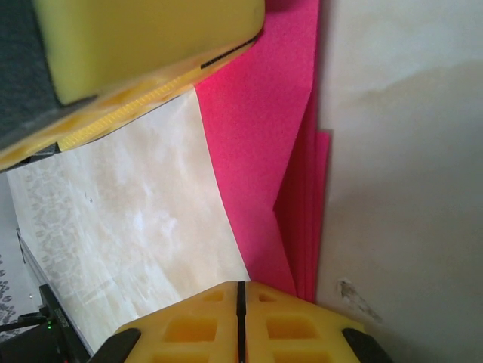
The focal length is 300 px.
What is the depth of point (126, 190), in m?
0.15
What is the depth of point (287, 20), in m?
0.06
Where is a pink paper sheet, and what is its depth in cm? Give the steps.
Location: (257, 105)
Edge pixels: (257, 41), (273, 286)
Apparent size = sqrt((273 - 257)^2 + (286 - 41)^2) = 246 px
Physical size: about 6.4 cm
Depth = focal length * physical size / apparent size = 300 * 6.4 / 246 = 7.8 cm
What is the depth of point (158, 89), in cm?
6.5
